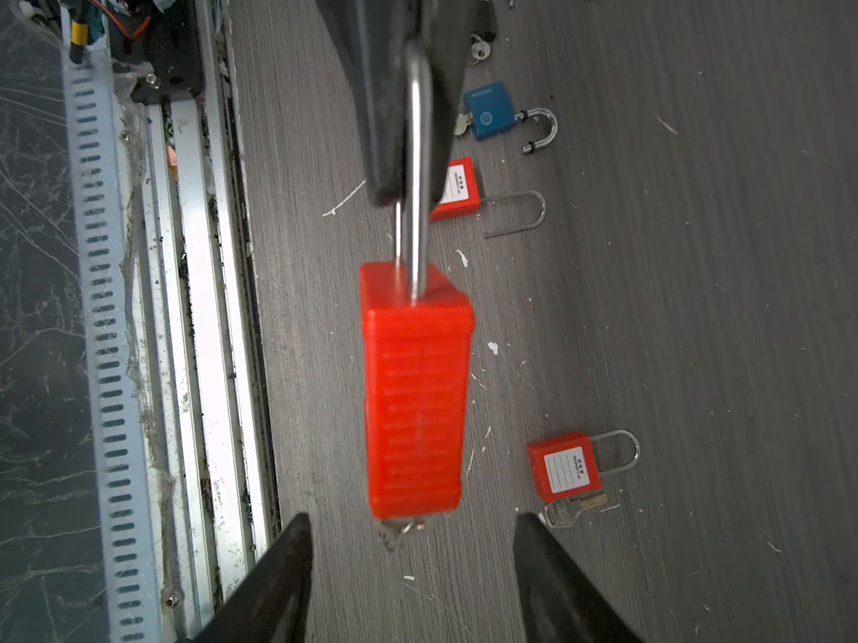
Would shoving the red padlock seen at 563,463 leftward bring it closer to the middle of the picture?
Yes.

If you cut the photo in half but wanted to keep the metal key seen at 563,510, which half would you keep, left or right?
Right.

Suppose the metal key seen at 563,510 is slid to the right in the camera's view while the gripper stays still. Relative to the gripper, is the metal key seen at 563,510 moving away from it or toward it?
Away from it.

